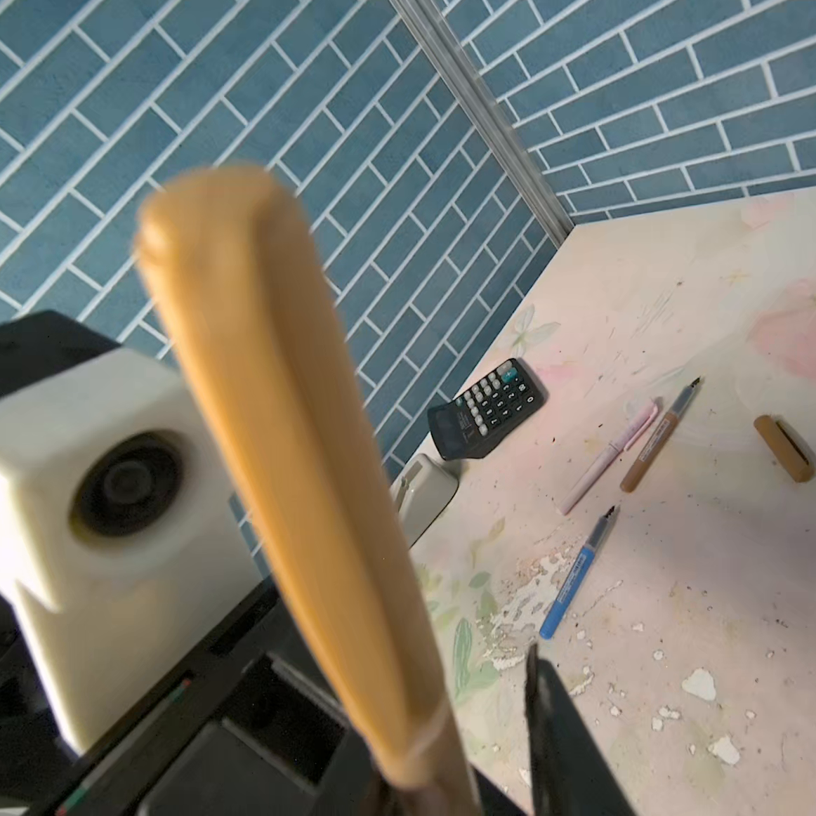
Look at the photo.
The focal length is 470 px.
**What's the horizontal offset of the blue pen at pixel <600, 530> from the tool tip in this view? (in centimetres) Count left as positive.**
-12.8

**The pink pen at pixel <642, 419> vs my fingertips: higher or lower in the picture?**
higher

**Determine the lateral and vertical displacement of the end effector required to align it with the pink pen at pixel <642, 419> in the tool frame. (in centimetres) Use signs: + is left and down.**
-18.2, 12.4

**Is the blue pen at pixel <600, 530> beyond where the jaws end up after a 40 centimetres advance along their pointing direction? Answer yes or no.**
no

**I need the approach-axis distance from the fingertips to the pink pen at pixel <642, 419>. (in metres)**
0.347

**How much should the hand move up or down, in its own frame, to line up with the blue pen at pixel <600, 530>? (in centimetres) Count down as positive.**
18.8

